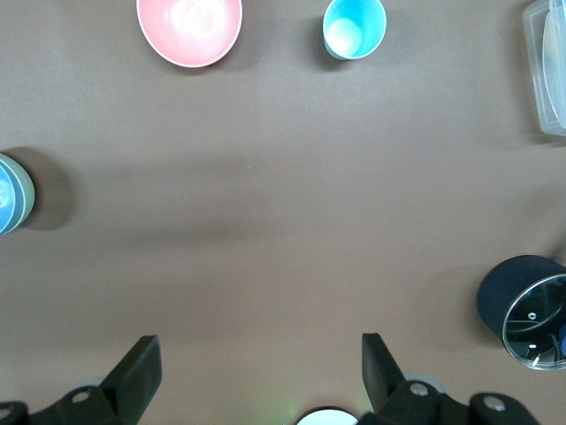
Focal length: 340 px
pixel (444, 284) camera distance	60 cm.
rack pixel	No rack visible.
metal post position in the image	Metal post not visible.
